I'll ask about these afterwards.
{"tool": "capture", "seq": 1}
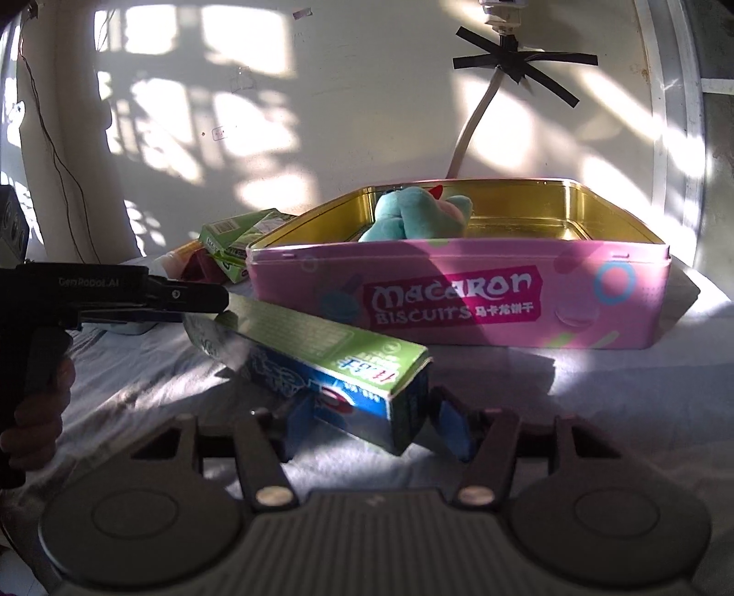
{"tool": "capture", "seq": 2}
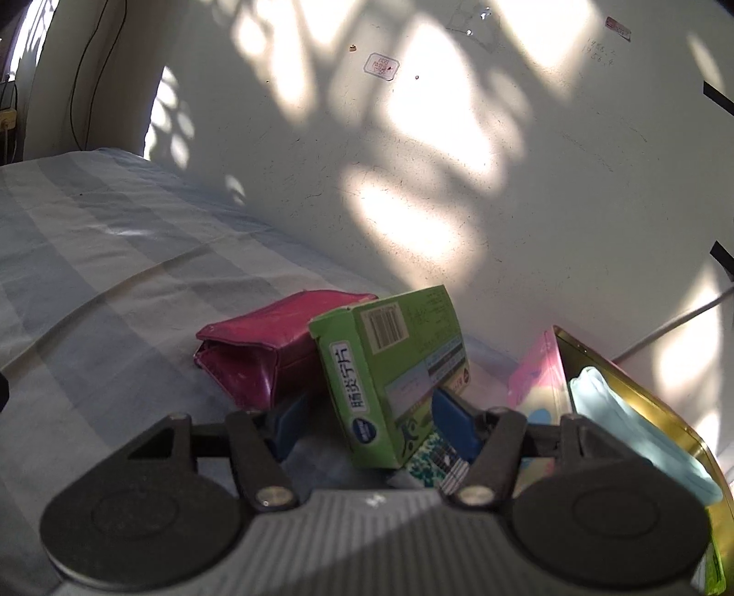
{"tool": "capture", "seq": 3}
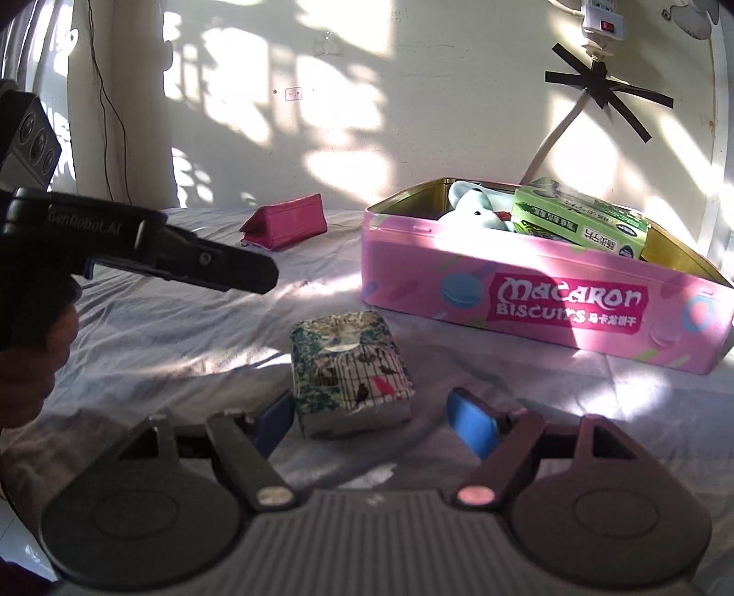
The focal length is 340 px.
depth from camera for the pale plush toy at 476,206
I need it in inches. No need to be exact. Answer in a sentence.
The depth at the pale plush toy at 476,206 is 12 inches.
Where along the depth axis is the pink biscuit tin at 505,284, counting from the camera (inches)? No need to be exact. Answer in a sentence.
From the lens, the pink biscuit tin at 505,284 is about 8 inches away.
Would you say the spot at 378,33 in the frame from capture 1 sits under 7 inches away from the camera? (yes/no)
No.
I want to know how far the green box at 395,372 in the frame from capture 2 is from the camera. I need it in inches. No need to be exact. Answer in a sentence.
The green box at 395,372 in the frame from capture 2 sits 6 inches from the camera.
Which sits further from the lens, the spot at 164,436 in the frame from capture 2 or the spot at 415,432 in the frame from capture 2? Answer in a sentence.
Of the spot at 415,432 in the frame from capture 2 and the spot at 164,436 in the frame from capture 2, the one with the larger depth is the spot at 415,432 in the frame from capture 2.
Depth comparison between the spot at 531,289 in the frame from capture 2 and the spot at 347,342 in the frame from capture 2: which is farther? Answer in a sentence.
Between the spot at 531,289 in the frame from capture 2 and the spot at 347,342 in the frame from capture 2, the greater distance from the camera belongs to the spot at 531,289 in the frame from capture 2.
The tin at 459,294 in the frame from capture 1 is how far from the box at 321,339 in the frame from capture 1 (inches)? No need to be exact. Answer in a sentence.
The tin at 459,294 in the frame from capture 1 lies at a distance from the box at 321,339 in the frame from capture 1 of about 4 inches.
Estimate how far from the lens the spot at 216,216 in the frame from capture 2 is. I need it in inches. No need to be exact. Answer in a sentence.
The camera is separated from the spot at 216,216 in the frame from capture 2 by 13 inches.
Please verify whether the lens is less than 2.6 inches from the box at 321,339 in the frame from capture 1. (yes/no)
No.
